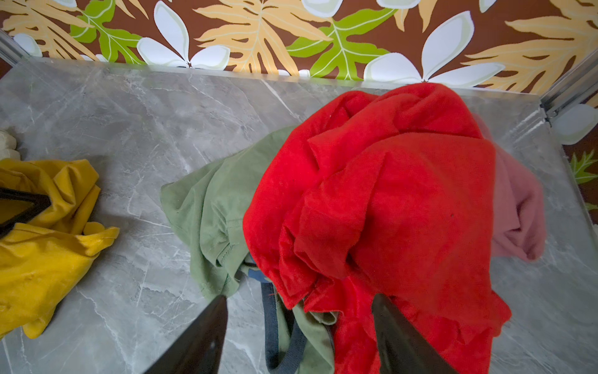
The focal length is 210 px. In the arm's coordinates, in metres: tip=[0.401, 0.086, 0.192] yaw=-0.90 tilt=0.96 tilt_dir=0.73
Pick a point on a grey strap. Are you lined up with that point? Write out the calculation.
Grey strap: at (297, 346)
Going straight down, the gripper lands at: (305, 305)
Error right in the picture ≈ -0.010 m
Error up in the picture ≈ -0.034 m
Picture right, in the arm's axes = (cos(yaw), sin(yaw)) = (cos(-0.90), sin(-0.90)) = (0.622, -0.783)
Picture up, in the arm's axes = (-sin(yaw), cos(yaw)) = (0.783, 0.622)
Move = error right × picture right + error up × picture up = -0.010 × (0.622, -0.783) + (-0.034) × (0.783, 0.622) = (-0.033, -0.013) m
Target = tip + move = (0.401, 0.086) + (-0.033, -0.013) = (0.368, 0.073) m
Length of the move = √((-0.033)² + (-0.013)²) = 0.035 m
Lined up (within 0.02 m)? 0.035 ≥ 0.02, so no
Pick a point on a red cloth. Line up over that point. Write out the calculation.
Red cloth: at (368, 216)
Going straight down, the gripper lands at: (305, 305)
Error right in the picture ≈ 0.046 m
Error up in the picture ≈ 0.048 m
Picture right, in the arm's axes = (cos(yaw), sin(yaw)) = (cos(-0.90), sin(-0.90)) = (0.622, -0.783)
Picture up, in the arm's axes = (-sin(yaw), cos(yaw)) = (0.783, 0.622)
Move = error right × picture right + error up × picture up = 0.046 × (0.622, -0.783) + 0.048 × (0.783, 0.622) = (0.066, -0.006) m
Target = tip + move = (0.401, 0.086) + (0.066, -0.006) = (0.467, 0.080) m
Length of the move = √(0.066² + (-0.006)²) = 0.066 m
Lined up before moving (within 0.02 m)? 0.066 ≥ 0.02, so no
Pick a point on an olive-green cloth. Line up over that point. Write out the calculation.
Olive-green cloth: at (206, 201)
Going straight down, the gripper lands at: (305, 305)
Error right in the picture ≈ -0.109 m
Error up in the picture ≈ 0.096 m
Picture right, in the arm's axes = (cos(yaw), sin(yaw)) = (cos(-0.90), sin(-0.90)) = (0.622, -0.783)
Picture up, in the arm's axes = (-sin(yaw), cos(yaw)) = (0.783, 0.622)
Move = error right × picture right + error up × picture up = -0.109 × (0.622, -0.783) + 0.096 × (0.783, 0.622) = (0.007, 0.145) m
Target = tip + move = (0.401, 0.086) + (0.007, 0.145) = (0.408, 0.231) m
Length of the move = √(0.007² + 0.145²) = 0.145 m
Lined up before moving (within 0.02 m)? 0.145 ≥ 0.02, so no
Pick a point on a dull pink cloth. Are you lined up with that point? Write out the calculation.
Dull pink cloth: at (520, 222)
Going straight down, the gripper lands at: (305, 305)
Error right in the picture ≈ 0.241 m
Error up in the picture ≈ 0.075 m
Picture right, in the arm's axes = (cos(yaw), sin(yaw)) = (cos(-0.90), sin(-0.90)) = (0.622, -0.783)
Picture up, in the arm's axes = (-sin(yaw), cos(yaw)) = (0.783, 0.622)
Move = error right × picture right + error up × picture up = 0.241 × (0.622, -0.783) + 0.075 × (0.783, 0.622) = (0.209, -0.142) m
Target = tip + move = (0.401, 0.086) + (0.209, -0.142) = (0.610, -0.056) m
Length of the move = √(0.209² + (-0.142)²) = 0.253 m
Lined up (within 0.02 m)? 0.253 ≥ 0.02, so no
